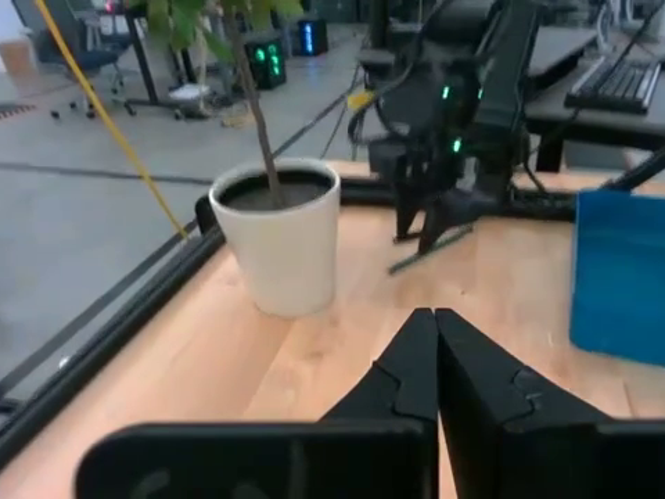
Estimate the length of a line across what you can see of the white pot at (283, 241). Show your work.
Actual size: about 10.5 cm
Edges: (233, 250), (337, 226)
Size in pixels = sqrt((337 - 233)^2 + (250 - 226)^2) = 107 px
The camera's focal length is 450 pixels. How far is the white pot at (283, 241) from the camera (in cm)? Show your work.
Depth = focal length * actual size / size in pixels = 450 * 10.5 / 107 = 44.2 cm
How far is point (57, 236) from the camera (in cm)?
239.9
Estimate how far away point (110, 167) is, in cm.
320.2
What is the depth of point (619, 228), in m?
0.61
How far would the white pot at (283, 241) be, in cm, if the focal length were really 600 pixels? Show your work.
Depth = focal length * actual size / size in pixels = 600 * 10.5 / 107 = 58.9 cm
